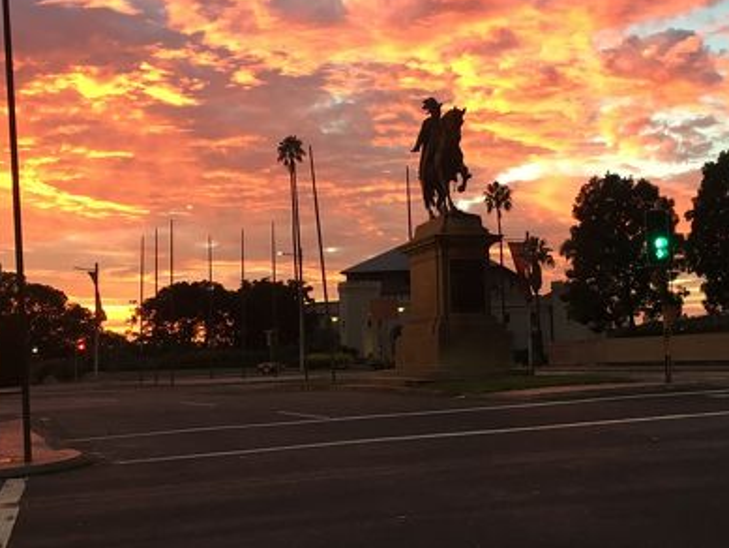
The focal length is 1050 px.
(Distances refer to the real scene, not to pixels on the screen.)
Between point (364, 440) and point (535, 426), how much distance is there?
297 cm

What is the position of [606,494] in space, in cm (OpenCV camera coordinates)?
(248, 225, 1070)

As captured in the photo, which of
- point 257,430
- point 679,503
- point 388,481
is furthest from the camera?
point 257,430

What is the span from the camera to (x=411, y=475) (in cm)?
1290

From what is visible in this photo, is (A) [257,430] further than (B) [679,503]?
Yes

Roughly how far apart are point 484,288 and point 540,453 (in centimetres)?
1962

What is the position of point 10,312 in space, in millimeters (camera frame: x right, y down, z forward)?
(-8285, 895, 24821)

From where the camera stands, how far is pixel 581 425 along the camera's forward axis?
1779 centimetres

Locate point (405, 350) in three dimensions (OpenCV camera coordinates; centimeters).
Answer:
(142, 259, 3580)

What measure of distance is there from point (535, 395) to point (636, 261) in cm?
5702

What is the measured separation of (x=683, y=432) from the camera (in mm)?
15845

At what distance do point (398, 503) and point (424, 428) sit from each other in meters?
8.20

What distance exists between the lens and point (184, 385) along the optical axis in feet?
217

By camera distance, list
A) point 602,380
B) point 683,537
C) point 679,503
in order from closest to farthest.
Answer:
point 683,537
point 679,503
point 602,380

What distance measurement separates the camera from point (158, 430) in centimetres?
2290

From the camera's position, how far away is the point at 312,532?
953 cm

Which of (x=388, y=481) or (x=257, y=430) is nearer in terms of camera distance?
(x=388, y=481)

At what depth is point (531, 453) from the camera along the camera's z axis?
14.4 meters

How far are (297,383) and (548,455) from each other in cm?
3542

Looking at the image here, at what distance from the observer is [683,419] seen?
700 inches

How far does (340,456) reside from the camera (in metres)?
15.5

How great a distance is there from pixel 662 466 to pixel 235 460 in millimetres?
6492

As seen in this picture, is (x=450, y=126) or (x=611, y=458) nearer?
(x=611, y=458)
